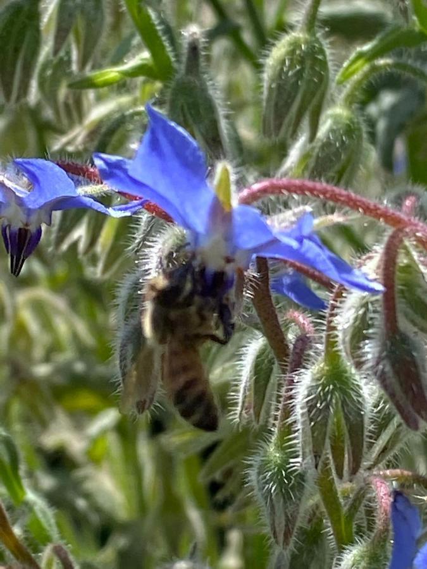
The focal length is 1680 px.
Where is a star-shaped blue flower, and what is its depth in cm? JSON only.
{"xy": [212, 219], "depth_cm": 13.2}
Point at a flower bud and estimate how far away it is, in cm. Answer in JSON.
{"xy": [135, 351], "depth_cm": 13.8}
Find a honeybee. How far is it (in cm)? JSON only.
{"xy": [181, 339], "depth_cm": 13.5}
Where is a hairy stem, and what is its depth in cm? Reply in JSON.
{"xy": [269, 315], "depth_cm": 14.1}
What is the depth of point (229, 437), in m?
0.171
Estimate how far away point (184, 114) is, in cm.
16.1
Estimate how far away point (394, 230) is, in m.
0.134
